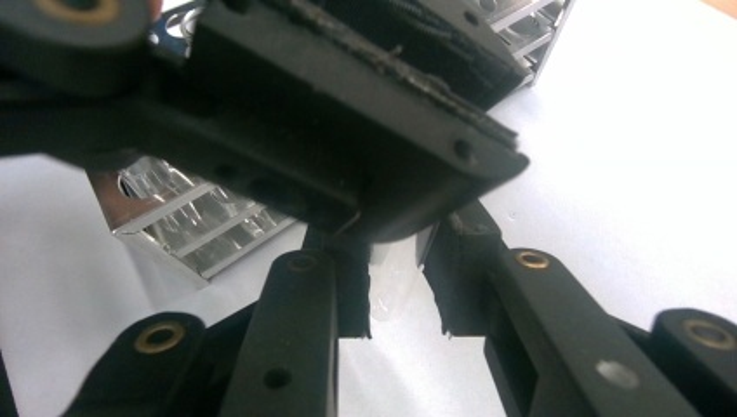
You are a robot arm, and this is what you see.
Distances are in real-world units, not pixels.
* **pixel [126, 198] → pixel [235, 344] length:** 9.8 centimetres
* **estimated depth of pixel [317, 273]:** 7.0 centimetres
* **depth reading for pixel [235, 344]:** 6.5 centimetres
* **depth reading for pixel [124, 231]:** 13.2 centimetres
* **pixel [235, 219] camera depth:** 16.7 centimetres
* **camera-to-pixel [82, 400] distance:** 4.7 centimetres
